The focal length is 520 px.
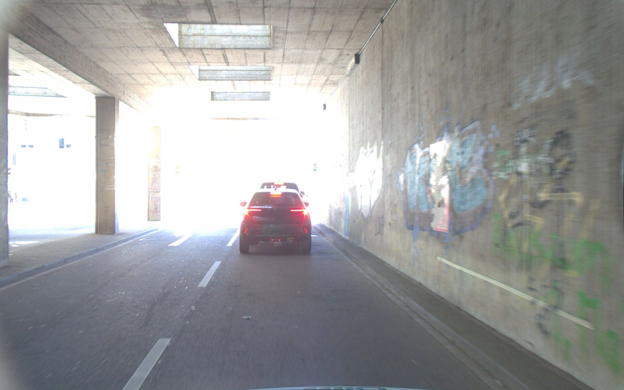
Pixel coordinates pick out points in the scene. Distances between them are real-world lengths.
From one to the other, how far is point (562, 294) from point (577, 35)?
202cm

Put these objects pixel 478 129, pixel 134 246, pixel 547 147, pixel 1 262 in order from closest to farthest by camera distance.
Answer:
1. pixel 547 147
2. pixel 478 129
3. pixel 1 262
4. pixel 134 246

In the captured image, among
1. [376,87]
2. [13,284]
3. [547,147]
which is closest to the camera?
[547,147]

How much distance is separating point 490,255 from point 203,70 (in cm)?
1316

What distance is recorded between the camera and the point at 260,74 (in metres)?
17.1

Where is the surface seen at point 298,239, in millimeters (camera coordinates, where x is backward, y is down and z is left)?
(-12456, 1067, 452)

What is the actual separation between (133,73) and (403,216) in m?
10.0

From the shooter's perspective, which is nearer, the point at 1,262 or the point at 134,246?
the point at 1,262

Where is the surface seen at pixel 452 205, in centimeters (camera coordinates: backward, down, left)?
(-700, 18, -181)

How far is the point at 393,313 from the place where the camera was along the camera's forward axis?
263 inches

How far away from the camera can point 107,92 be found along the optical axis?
15318 millimetres

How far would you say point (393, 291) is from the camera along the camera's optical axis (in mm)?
8246

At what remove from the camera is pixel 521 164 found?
5.13 metres

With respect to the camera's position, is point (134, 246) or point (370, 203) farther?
point (134, 246)

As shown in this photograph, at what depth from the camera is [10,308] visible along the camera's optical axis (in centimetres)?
671

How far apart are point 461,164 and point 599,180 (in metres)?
2.75

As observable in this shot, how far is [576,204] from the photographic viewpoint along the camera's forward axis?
4.20m

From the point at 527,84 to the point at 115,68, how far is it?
42.4 feet

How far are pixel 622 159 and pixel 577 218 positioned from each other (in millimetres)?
668

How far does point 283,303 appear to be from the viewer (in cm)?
723

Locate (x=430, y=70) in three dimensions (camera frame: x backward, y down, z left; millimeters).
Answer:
(-7969, -1762, -1720)

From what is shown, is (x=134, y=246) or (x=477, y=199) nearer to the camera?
(x=477, y=199)

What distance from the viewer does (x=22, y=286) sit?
8.09 m
